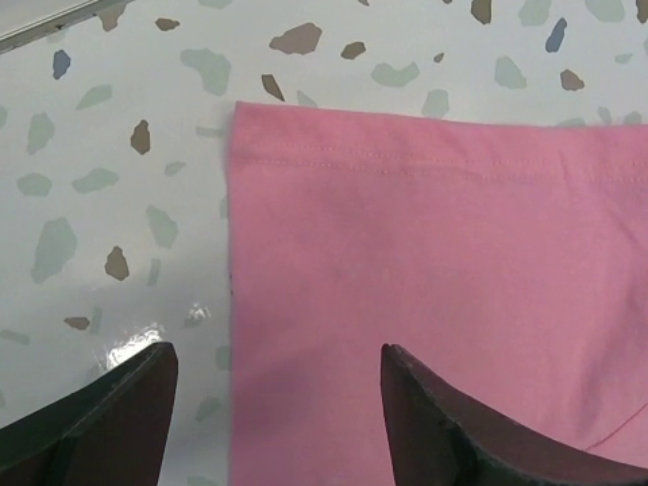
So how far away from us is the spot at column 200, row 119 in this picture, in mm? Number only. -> 202
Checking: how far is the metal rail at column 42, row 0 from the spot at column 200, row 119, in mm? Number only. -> 76
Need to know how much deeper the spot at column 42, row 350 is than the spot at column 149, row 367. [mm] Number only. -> 68
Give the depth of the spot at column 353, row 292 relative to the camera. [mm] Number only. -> 205
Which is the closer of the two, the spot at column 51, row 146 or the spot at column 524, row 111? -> spot at column 51, row 146
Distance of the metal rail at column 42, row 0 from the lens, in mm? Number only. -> 201
